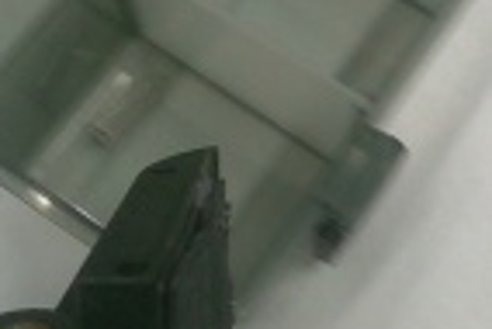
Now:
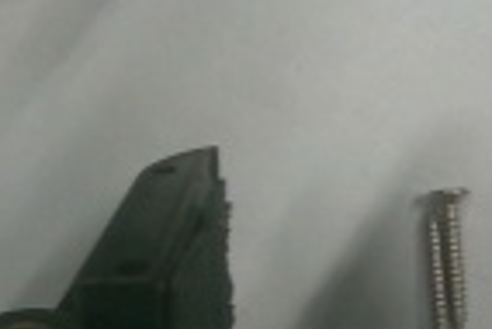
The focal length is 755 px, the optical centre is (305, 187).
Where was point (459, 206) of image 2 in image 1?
out of view
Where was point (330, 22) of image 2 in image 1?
out of view
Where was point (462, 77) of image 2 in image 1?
out of view
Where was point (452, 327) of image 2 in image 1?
out of view
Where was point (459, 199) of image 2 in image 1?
out of view
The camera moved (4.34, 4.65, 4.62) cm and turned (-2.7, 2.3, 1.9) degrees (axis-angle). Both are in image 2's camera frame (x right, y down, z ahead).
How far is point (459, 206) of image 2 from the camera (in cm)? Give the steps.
In image 1: out of view, so can't triangulate
Estimated depth ≈ 13.2 cm
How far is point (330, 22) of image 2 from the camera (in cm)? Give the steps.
In image 1: out of view, so can't triangulate
Estimated depth ≈ 13.7 cm
